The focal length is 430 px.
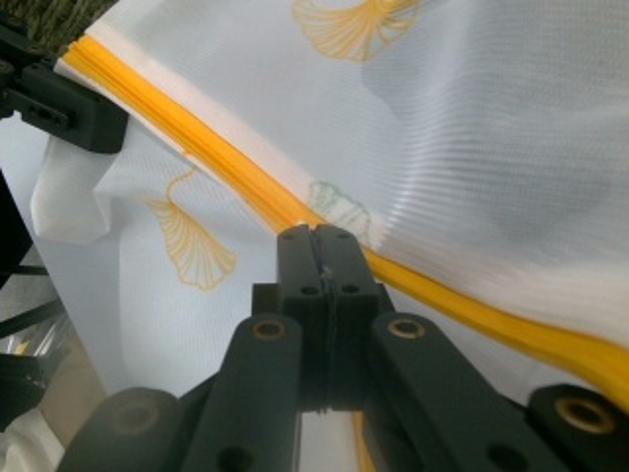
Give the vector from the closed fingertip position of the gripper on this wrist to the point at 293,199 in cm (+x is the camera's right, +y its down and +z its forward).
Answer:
(-0.6, -1.9, 3.3)

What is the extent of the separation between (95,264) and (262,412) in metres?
0.24

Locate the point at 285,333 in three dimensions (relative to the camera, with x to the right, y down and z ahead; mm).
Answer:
(-5, 16, 69)

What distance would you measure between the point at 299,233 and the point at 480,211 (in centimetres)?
4.6

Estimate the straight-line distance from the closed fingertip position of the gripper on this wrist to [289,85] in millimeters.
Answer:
74

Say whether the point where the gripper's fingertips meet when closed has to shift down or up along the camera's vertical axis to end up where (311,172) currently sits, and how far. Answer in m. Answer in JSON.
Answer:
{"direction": "up", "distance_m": 0.028}

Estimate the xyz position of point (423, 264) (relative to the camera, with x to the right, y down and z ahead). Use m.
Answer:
(0.030, 0.008, 0.121)

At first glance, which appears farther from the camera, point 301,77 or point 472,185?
point 301,77

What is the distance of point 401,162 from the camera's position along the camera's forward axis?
0.416ft

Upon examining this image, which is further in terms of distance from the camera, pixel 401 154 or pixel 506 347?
pixel 401 154

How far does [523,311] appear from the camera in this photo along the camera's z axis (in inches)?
4.03

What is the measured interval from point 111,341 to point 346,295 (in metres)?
0.20

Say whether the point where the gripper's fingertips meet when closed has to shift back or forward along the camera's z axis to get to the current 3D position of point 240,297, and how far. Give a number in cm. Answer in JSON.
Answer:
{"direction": "forward", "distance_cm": 6.5}

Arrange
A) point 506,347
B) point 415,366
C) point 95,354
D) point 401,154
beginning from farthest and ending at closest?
point 95,354, point 401,154, point 506,347, point 415,366

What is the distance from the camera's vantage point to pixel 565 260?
0.10m

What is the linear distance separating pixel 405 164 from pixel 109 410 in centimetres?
9.9

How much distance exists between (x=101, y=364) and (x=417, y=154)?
208mm

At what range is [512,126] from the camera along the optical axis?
0.11m

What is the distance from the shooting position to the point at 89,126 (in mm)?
168

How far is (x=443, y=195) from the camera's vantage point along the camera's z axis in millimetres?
115

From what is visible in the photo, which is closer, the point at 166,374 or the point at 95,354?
the point at 166,374

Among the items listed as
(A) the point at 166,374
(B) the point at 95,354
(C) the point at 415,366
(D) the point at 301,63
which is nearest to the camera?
(C) the point at 415,366

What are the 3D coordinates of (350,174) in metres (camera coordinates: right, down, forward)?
(0.011, -0.020, 0.140)

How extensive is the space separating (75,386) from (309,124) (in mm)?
296

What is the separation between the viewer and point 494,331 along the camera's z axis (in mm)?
104

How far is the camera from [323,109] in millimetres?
149

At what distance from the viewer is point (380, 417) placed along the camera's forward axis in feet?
0.24
